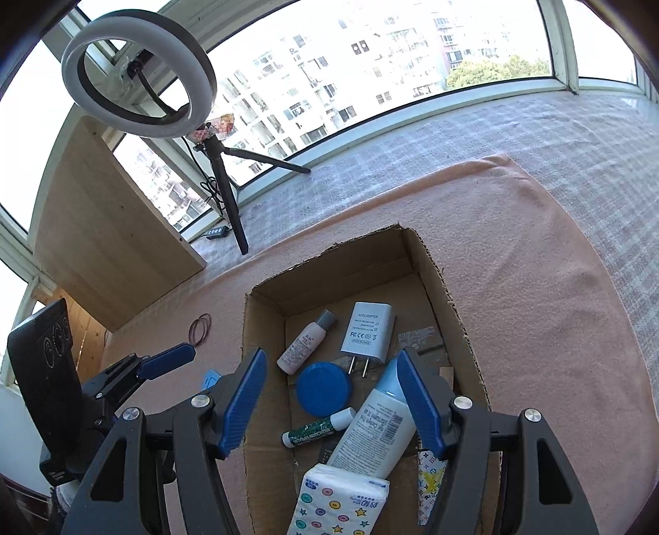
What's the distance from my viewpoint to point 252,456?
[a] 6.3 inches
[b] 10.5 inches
[a] 6.3 inches
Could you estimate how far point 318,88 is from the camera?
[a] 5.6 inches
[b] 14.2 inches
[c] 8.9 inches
[b] 14.2 inches
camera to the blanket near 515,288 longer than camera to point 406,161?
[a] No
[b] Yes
[a] No
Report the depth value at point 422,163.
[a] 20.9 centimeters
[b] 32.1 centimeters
[b] 32.1 centimeters
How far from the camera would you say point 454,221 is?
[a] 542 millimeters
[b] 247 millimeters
[b] 247 millimeters
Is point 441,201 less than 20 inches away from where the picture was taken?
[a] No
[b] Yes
[b] Yes
